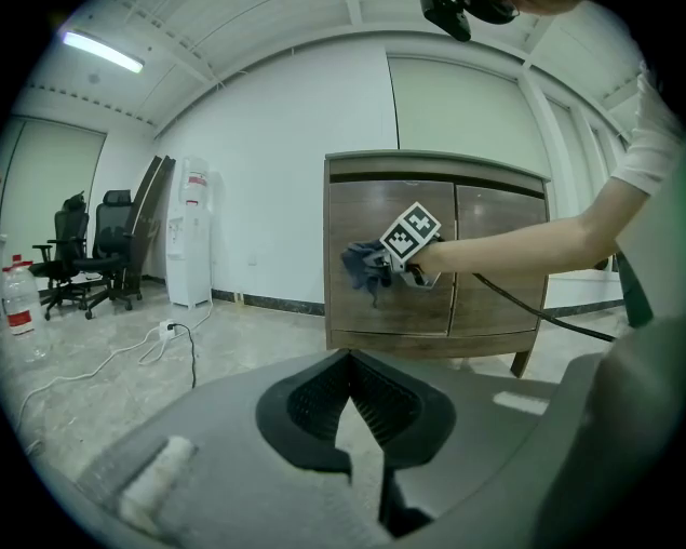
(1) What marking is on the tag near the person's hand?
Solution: It has black and white square marker patterns, like printed codes.
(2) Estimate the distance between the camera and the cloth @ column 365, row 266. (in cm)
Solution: The distance from the camera to the cloth @ column 365, row 266 is 41.1cm.
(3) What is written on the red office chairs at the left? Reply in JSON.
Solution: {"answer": null, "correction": "The office chairs at the left are black, not red, and no writing can be seen on them."}
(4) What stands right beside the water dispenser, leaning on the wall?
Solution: dark wooden panels
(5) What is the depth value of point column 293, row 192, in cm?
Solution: The distance between the lens and point column 293, row 192 is 103.0cm.
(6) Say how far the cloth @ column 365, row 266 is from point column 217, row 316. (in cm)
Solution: The Euclidean distance from the cloth @ column 365, row 266 to point column 217, row 316 measures 114.4cm.
